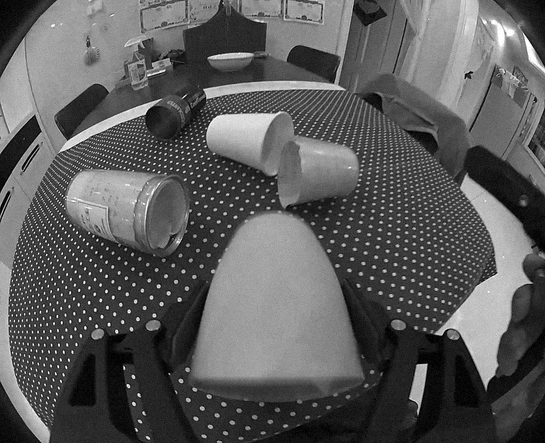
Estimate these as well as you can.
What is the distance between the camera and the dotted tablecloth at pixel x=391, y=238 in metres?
roughly 0.193 metres

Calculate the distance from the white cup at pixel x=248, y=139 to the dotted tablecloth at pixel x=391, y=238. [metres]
roughly 0.180 metres

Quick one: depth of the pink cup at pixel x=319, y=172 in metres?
roughly 0.174 metres

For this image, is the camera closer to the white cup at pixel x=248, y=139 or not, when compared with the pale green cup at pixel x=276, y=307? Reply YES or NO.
NO

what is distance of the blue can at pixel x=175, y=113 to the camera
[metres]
roughly 0.249 metres

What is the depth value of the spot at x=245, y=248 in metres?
roughly 0.101 metres

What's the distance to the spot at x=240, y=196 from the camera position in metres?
roughly 0.215 metres

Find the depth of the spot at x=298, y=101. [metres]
roughly 0.389 metres

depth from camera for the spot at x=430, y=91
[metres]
roughly 1.218 metres

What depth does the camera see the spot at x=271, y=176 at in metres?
roughly 0.224 metres

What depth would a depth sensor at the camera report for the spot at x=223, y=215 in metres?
roughly 0.200 metres

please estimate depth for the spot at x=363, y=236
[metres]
roughly 0.192 metres

